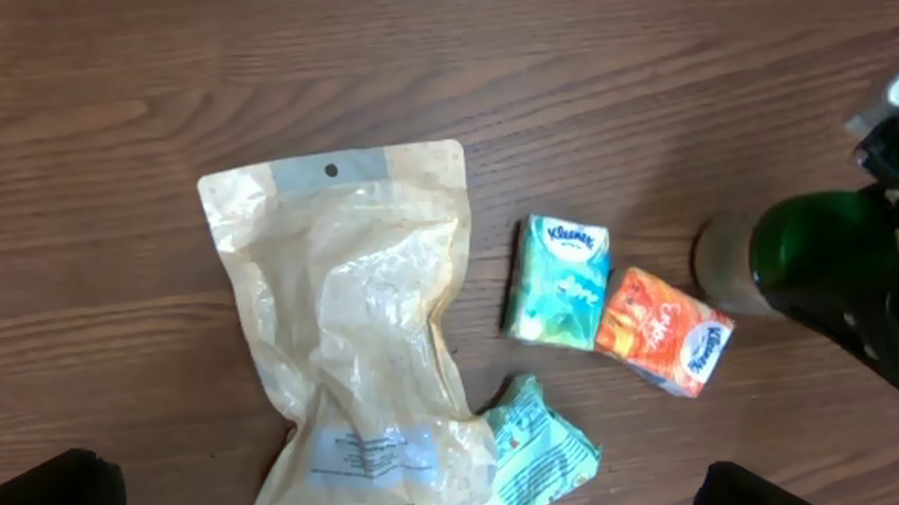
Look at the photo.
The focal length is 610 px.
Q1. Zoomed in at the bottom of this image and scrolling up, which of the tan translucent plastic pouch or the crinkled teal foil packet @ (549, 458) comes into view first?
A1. the crinkled teal foil packet

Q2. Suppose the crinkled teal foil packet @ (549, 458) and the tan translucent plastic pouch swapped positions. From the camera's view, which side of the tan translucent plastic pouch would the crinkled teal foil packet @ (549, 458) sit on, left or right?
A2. left

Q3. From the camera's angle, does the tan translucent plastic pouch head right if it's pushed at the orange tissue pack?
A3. yes

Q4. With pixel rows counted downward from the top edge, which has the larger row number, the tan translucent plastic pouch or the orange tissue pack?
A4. the orange tissue pack

